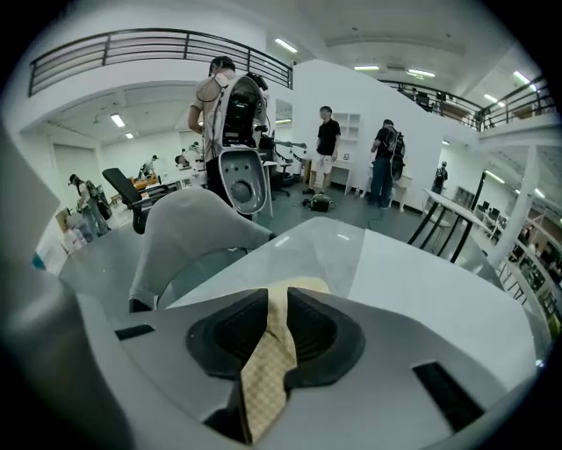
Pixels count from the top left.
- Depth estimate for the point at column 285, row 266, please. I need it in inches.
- 9 in
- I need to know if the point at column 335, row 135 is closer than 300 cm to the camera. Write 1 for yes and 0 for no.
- 1
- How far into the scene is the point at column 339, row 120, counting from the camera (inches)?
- 105 in
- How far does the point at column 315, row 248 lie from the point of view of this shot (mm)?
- 268 mm
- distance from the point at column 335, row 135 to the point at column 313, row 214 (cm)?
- 152 cm
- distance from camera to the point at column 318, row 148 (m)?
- 2.34 m
